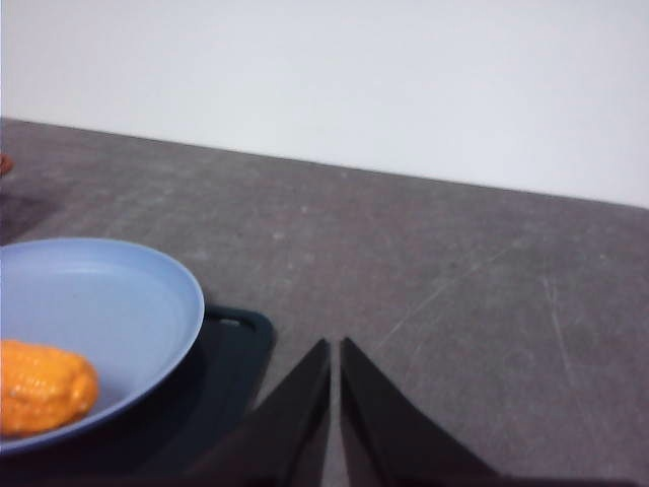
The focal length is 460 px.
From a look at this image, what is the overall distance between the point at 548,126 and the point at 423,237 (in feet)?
0.914

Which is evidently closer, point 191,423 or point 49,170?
point 191,423

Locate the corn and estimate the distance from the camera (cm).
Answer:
[40,387], 21.9 cm

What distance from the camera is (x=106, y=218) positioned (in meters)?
0.474

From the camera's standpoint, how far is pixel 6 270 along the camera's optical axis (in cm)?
34.1

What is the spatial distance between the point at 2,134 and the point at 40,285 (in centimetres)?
46.0

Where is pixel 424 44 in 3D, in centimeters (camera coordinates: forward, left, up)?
(62.4, -12.5, 26.9)

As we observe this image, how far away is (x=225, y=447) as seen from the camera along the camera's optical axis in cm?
7.2

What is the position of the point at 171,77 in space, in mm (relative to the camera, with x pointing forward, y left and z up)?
(694, 243, 249)

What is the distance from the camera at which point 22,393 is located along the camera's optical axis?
21.8 centimetres

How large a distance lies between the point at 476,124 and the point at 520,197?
0.130 meters

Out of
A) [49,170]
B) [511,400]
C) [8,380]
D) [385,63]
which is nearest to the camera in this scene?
[8,380]

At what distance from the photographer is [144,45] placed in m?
0.679

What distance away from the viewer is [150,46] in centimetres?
67.8

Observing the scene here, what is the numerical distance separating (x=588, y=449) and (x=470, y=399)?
0.238 feet

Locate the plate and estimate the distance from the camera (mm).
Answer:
(111, 304), 339 mm

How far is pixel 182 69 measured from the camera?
0.686m

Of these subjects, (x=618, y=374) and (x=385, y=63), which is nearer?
(x=618, y=374)

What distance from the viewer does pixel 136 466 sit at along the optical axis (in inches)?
9.10
